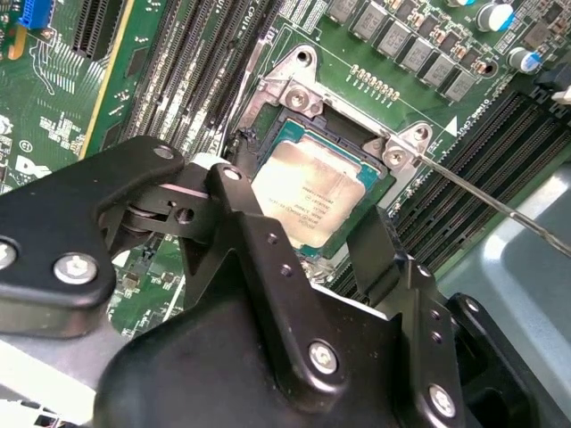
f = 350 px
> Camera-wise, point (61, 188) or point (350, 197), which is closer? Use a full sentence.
Of point (61, 188) and point (350, 197), the camera is closer to point (61, 188).
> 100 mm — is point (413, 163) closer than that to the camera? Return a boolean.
False
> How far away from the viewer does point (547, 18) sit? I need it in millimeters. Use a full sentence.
The estimated depth of point (547, 18) from the camera is 122 mm.
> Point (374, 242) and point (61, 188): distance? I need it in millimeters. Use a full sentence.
The distance from point (374, 242) to point (61, 188) is 105 mm.
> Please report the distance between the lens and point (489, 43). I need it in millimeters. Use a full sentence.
In this image, the depth of point (489, 43) is roughly 127 mm.
